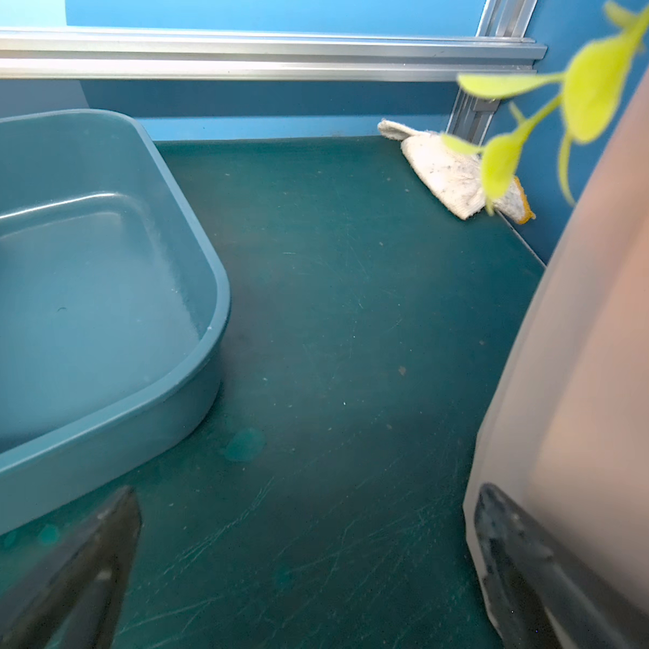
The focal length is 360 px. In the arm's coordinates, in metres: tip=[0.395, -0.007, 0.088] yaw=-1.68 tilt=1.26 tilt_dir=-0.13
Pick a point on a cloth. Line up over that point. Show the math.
Cloth: pixel (451, 169)
Where the gripper would land: (301, 585)
Gap right in the picture ≈ 0.138 m
Gap up in the picture ≈ 0.303 m
Picture right, in the arm's axes = (cos(yaw), sin(yaw)) = (cos(-1.68), sin(-1.68)) = (-0.109, -0.994)
Picture up, in the arm's axes = (-sin(yaw), cos(yaw)) = (0.994, -0.109)
Move = gap right * picture right + gap up * picture up = 0.138 * (-0.109, -0.994) + 0.303 * (0.994, -0.109) = (0.286, -0.170) m
Target = tip + move = (0.395, -0.007) + (0.286, -0.170) = (0.681, -0.177) m
Distance to move = sqrt(0.286^2 + (-0.170)^2) = 0.333 m
Lined up to begin with (within 0.02 m)? 0.333 >= 0.02, so no
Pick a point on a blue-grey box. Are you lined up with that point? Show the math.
Blue-grey box: pixel (19, 493)
Where the gripper would land: (301, 585)
Gap right in the picture ≈ -0.107 m
Gap up in the picture ≈ 0.018 m
Picture right, in the arm's axes = (cos(yaw), sin(yaw)) = (cos(-1.68), sin(-1.68)) = (-0.109, -0.994)
Picture up, in the arm's axes = (-sin(yaw), cos(yaw)) = (0.994, -0.109)
Move = gap right * picture right + gap up * picture up = -0.107 * (-0.109, -0.994) + 0.018 * (0.994, -0.109) = (0.030, 0.104) m
Target = tip + move = (0.395, -0.007) + (0.030, 0.104) = (0.425, 0.097) m
Distance to move = sqrt(0.030^2 + 0.104^2) = 0.108 m
Lined up (within 0.02 m)? 0.108 >= 0.02, so no
